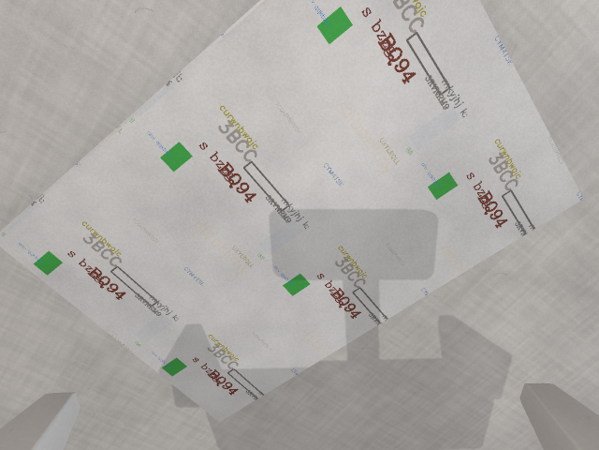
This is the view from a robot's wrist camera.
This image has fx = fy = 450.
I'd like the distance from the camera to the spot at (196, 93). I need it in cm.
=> 15.9cm
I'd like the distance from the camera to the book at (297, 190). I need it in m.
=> 0.177m
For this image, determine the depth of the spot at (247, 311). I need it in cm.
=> 20.1cm
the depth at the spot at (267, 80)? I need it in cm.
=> 15.8cm
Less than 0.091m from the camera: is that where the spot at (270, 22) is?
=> no
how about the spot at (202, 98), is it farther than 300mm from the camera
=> no
